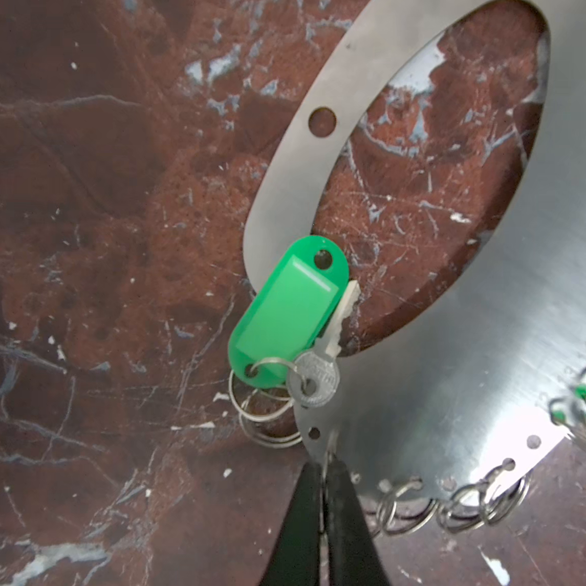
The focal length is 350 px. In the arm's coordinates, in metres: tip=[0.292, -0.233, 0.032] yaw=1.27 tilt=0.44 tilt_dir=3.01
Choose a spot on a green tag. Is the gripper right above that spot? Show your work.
Green tag: at (286, 317)
Where the gripper would land: (325, 451)
Gap right in the picture ≈ -0.012 m
Gap up in the picture ≈ 0.041 m
Picture right, in the arm's axes = (cos(yaw), sin(yaw)) = (cos(1.27), sin(1.27)) = (0.296, 0.955)
Picture up, in the arm's axes = (-sin(yaw), cos(yaw)) = (-0.955, 0.296)
Move = gap right × picture right + gap up × picture up = -0.012 × (0.296, 0.955) + 0.041 × (-0.955, 0.296) = (-0.043, 0.001) m
New position = tip + move = (0.292, -0.233) + (-0.043, 0.001) = (0.249, -0.232) m
Distance to move = √((-0.043)² + 0.001²) = 0.043 m
Lined up (within 0.02 m)? 0.043 ≥ 0.02, so no
